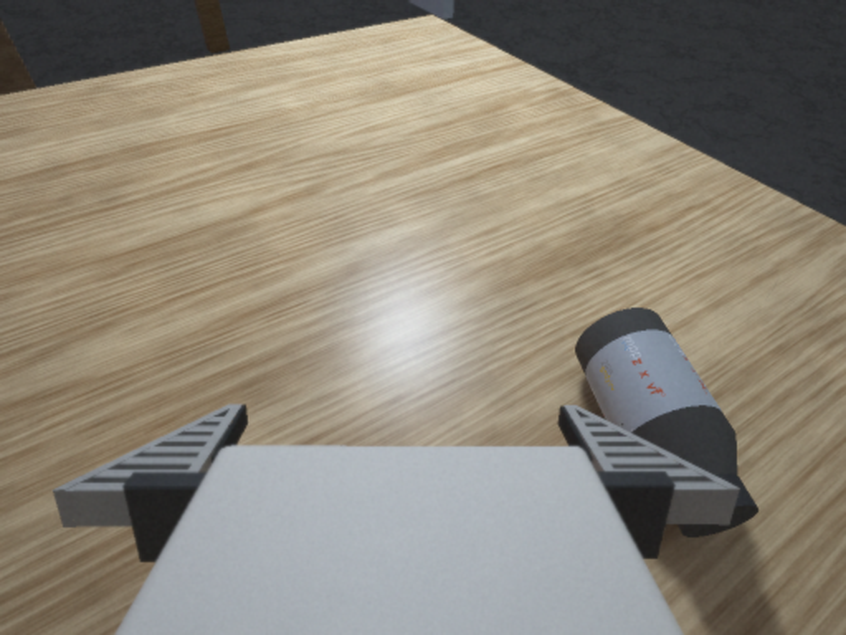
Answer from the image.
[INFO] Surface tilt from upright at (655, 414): 52 deg
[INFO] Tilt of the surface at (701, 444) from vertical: 61 deg
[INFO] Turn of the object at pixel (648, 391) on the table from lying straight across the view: 81 deg
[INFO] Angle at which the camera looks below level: 47 deg
